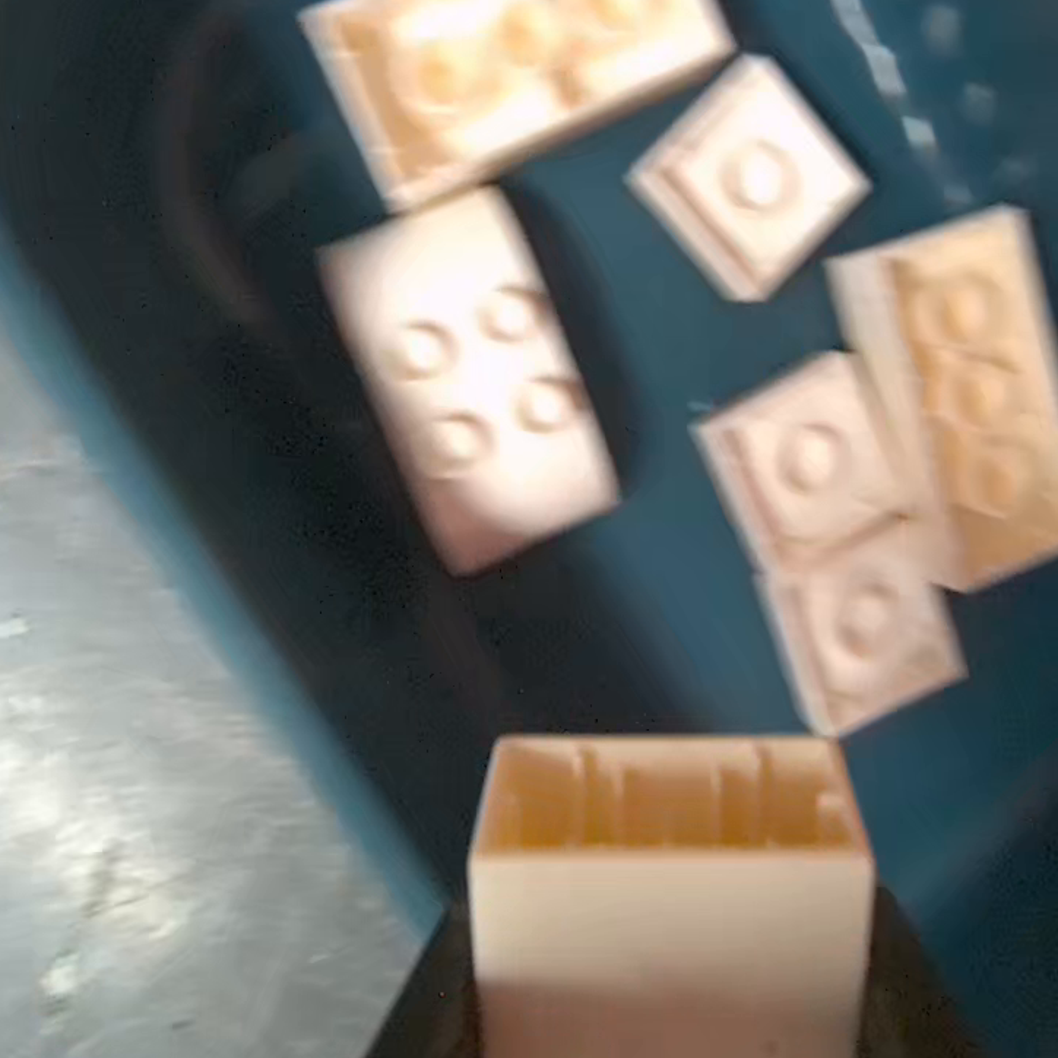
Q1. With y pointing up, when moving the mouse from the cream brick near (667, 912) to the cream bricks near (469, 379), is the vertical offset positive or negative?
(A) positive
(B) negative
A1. A

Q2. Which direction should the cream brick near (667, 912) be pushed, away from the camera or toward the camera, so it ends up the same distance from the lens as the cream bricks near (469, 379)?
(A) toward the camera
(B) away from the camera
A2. B

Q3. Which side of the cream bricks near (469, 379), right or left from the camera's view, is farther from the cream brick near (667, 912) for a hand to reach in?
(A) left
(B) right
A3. A

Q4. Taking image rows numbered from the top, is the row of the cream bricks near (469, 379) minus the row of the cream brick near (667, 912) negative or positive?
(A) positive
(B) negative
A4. B

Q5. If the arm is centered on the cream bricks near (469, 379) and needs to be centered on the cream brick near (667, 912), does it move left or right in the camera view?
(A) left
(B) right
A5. B

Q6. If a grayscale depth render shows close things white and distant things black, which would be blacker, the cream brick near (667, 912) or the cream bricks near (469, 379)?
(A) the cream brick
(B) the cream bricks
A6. B

